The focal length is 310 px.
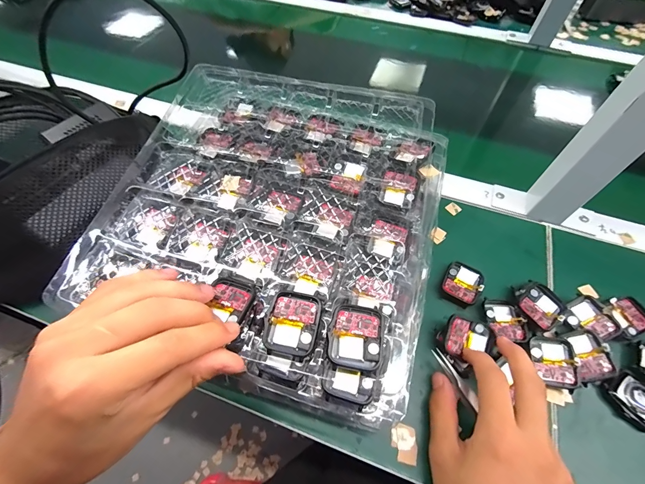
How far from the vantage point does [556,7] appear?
0.551 m

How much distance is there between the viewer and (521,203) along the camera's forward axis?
38.1cm

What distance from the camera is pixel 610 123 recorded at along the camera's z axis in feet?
0.882

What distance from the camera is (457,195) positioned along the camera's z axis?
0.393m

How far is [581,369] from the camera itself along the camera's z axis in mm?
282

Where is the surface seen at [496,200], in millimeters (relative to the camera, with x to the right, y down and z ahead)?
(220, -52, 389)

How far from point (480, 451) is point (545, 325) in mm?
144

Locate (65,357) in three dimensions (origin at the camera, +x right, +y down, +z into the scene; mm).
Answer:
(-124, 56, 149)

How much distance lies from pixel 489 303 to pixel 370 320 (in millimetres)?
160

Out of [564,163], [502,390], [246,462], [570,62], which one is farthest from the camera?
[246,462]

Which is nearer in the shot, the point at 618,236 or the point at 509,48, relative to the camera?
the point at 618,236

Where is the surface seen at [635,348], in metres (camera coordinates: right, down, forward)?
(0.295, 0.100, 0.291)

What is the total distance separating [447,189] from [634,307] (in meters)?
0.220

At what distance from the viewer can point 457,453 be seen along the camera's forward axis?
225 mm

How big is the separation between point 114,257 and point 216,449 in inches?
33.84

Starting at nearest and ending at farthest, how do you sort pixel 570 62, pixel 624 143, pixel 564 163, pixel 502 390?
pixel 502 390 < pixel 624 143 < pixel 564 163 < pixel 570 62

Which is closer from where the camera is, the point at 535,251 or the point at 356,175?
the point at 356,175

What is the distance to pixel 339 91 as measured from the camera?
0.335m

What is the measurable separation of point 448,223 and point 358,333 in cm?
21.8

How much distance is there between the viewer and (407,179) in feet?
0.964

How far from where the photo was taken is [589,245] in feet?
1.175

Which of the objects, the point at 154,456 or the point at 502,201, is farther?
the point at 154,456

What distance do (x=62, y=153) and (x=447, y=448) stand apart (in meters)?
0.416
